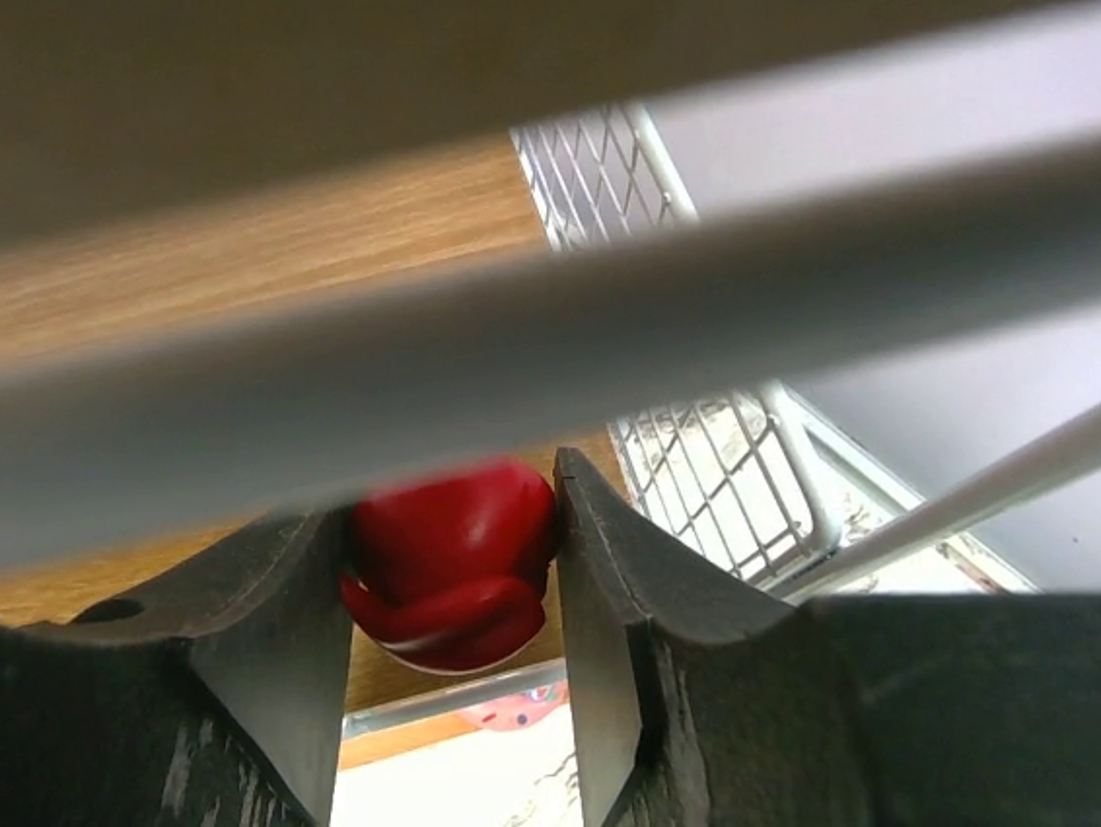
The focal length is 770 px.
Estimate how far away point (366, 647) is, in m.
0.155
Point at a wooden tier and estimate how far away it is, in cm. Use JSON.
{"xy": [251, 273], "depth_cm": 19.3}
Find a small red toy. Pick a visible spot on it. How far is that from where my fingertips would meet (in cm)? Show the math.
Where the fingertips would meet: pixel (458, 465), depth ≈ 14.9 cm
Small red toy: pixel (446, 590), depth ≈ 11.3 cm
Forward = object depth − fingertip depth = 11.3 − 14.9 = -3.6 cm
Right of the fingertips ≈ 0.0 cm
Down from the fingertips ≈ 1.4 cm
Straight-line distance = √(forward² + right² + down²) = √((-3.6)² + 0.0² + 1.4²) = 3.9 cm
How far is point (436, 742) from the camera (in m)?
0.369
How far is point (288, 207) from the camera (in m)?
0.201
